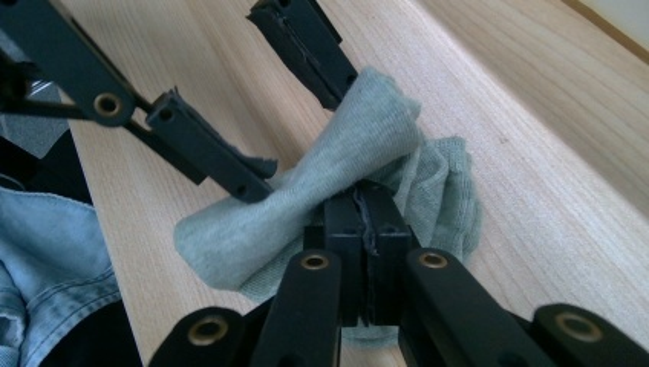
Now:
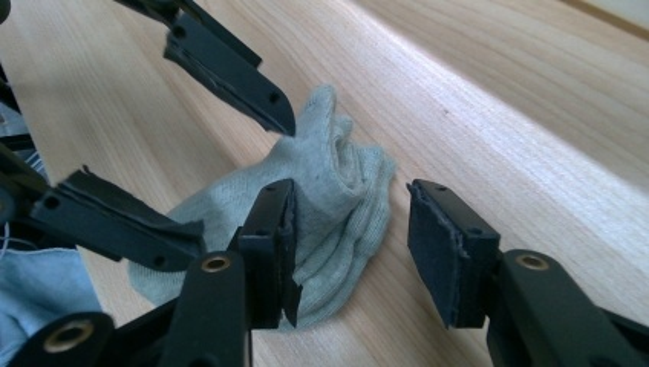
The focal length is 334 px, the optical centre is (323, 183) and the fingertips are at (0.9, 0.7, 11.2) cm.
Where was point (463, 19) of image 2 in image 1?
[534, 50]
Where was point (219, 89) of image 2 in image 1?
[305, 63]
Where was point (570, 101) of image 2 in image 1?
[628, 154]
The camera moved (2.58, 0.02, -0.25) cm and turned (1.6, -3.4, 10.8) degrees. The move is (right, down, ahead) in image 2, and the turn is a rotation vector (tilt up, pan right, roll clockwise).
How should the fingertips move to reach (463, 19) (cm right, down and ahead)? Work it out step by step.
In image 1: (534, 50)
Lens distortion: small
Without the rotation = (534, 50) rotated by (-1.6, 3.4, -10.8) degrees = (531, 16)
Disparity in x = 531 - 463 = 68 px
Pixels from centre = 531 - 323 = 208 px
Depth = (focal length * move right - pixels from centre * move ahead) / disparity = (334 * 2.58 - 208 * (-0.25)) / 68 = (861.72 - (-52)) / 68 = 913.72 / 68 = 13.4 cm
Right of the camera = (x - centre x) * depth / focal length = (463 - 323) * 13.4 / 334 = 5.6 cm
Down from the camera = (y - centre y) * depth / focal length = (19 - 183) * 13.4 / 334 = -6.6 cm
Offset = (right, down, depth) - fingertips = (5.6, -6.6, 13.4) - (0.9, 0.7, 11.2) = (4.7, -7.3, 2.2) cm
Between the fingers? no
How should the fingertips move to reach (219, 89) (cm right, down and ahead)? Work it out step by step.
In image 1: (305, 63)
Lens distortion: small
Without the rotation = (305, 63) rotated by (-1.6, 3.4, -10.8) degrees = (304, 77)
Disparity in x = 304 - 219 = 85 px
Pixels from centre = 304 - 323 = -19 px
Depth = (focal length * move right - pixels from centre * move ahead) / disparity = (334 * 2.58 - (-19) * (-0.25)) / 85 = (861.72 - 4.75) / 85 = 856.97 / 85 = 10.1 cm
Right of the camera = (x - centre x) * depth / focal length = (219 - 323) * 10.1 / 334 = -3.1 cm
Down from the camera = (y - centre y) * depth / focal length = (89 - 183) * 10.1 / 334 = -2.8 cm
Offset = (right, down, depth) - fingertips = (-3.1, -2.8, 10.1) - (0.9, 0.7, 11.2) = (-4.0, -3.5, -1.1) cm
Between the fingers? no
